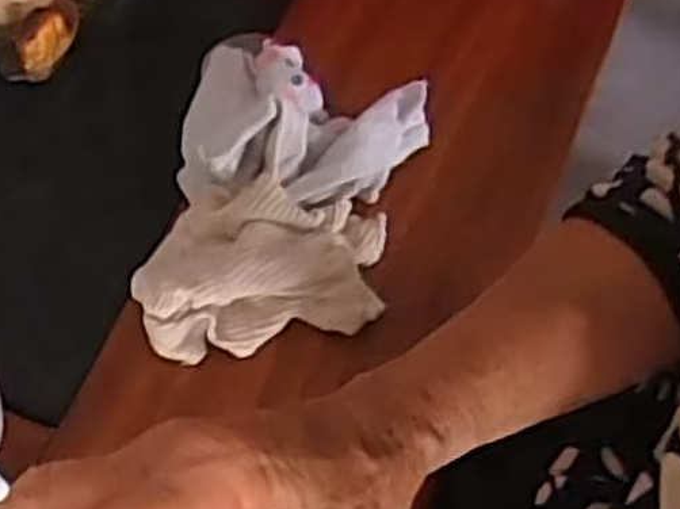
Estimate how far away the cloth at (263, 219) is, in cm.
57.4
